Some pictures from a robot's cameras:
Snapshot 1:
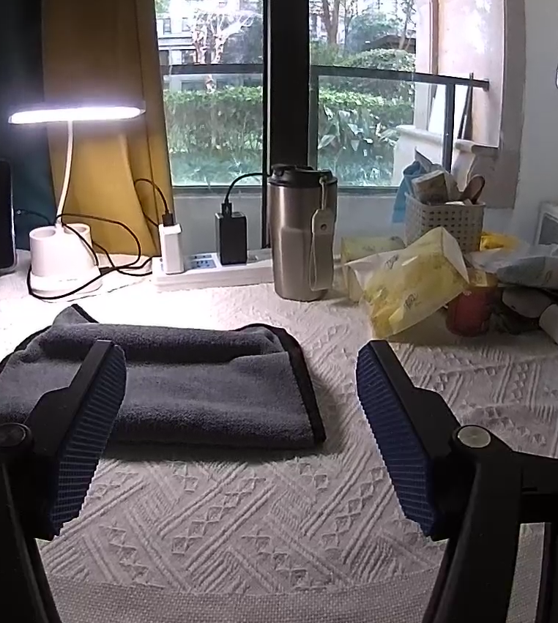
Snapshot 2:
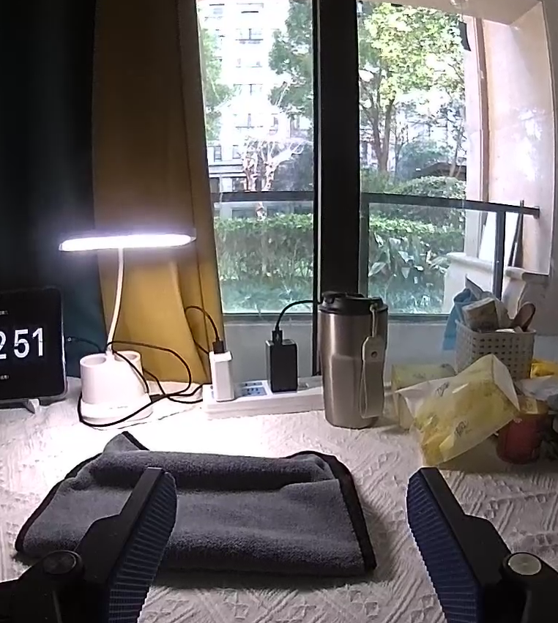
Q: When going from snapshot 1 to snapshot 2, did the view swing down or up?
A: Up.
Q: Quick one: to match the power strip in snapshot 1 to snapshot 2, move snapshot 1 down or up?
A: Down.
